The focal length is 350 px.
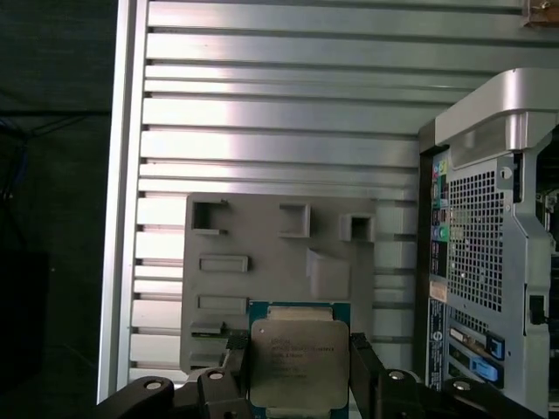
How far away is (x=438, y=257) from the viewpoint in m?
0.368

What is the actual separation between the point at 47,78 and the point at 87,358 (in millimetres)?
1050

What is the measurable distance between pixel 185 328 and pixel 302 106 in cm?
29.3

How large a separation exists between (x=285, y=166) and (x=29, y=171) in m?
1.267

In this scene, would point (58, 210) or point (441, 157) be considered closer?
point (441, 157)

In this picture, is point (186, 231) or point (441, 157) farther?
point (186, 231)

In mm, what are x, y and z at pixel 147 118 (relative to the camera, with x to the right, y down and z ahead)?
(-156, -113, 412)

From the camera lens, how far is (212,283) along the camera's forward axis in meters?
0.396

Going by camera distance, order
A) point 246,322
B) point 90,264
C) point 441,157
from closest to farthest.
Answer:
1. point 441,157
2. point 246,322
3. point 90,264

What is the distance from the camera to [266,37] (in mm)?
416

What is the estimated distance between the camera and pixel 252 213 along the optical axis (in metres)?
0.401

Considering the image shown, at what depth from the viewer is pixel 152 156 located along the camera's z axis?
41.1 cm

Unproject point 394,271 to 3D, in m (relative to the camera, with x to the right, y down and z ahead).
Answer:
(0.137, 0.068, 0.406)

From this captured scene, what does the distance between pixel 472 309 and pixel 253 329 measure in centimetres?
23.6

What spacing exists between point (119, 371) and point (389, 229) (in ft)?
1.169

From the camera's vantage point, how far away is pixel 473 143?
304 millimetres

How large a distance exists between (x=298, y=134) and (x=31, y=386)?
141.1 cm

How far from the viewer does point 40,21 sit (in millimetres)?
1315

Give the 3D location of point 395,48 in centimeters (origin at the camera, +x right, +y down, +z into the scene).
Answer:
(14.1, -19.8, 41.4)

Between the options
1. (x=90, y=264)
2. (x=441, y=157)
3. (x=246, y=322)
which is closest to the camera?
(x=441, y=157)

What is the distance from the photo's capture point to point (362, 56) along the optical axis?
0.414 m

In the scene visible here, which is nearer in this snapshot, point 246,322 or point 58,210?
point 246,322

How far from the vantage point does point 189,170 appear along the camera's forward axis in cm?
41.1
